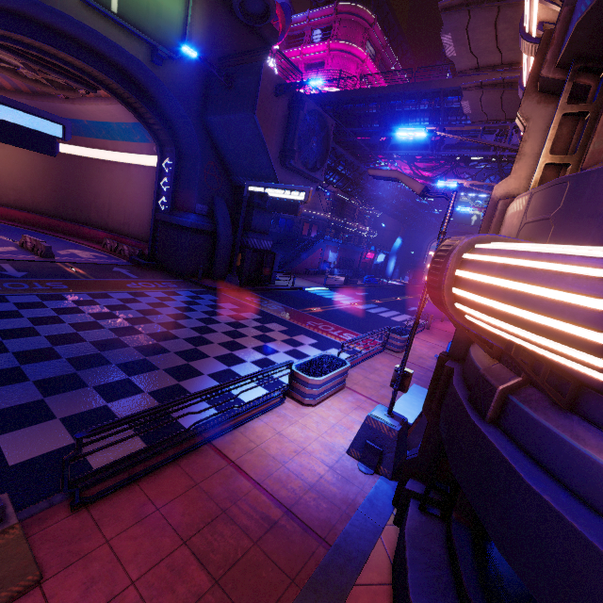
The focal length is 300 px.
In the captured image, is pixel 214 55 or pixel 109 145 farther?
pixel 109 145

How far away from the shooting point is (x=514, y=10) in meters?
9.56

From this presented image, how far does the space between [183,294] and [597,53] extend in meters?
17.7

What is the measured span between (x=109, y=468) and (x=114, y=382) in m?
3.06

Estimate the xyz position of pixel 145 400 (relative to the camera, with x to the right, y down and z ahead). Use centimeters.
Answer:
(-382, 243, 738)

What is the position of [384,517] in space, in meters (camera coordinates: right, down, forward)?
(1.46, 3.78, 5.27)

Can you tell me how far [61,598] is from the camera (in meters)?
3.38

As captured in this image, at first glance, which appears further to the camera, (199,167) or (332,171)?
(332,171)

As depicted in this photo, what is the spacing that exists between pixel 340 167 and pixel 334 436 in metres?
26.5

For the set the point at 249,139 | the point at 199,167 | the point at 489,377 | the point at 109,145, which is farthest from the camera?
the point at 109,145

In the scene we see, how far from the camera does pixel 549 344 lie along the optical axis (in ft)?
6.01

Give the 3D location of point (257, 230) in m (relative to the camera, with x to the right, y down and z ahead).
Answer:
(-3.49, -5.67, 24.02)

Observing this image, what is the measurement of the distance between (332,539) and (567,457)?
3812 millimetres

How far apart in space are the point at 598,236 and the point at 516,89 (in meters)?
15.6

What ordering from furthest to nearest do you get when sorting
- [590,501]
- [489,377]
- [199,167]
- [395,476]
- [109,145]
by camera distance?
[109,145]
[199,167]
[395,476]
[489,377]
[590,501]

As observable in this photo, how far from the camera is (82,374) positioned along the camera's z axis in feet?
25.9

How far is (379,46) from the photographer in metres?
47.3

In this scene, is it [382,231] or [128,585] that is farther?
[382,231]

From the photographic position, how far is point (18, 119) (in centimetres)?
1198

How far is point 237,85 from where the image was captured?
18.0 metres

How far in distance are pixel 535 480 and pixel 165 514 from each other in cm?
481

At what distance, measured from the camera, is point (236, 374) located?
9617mm

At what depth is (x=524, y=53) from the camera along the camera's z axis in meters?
5.82
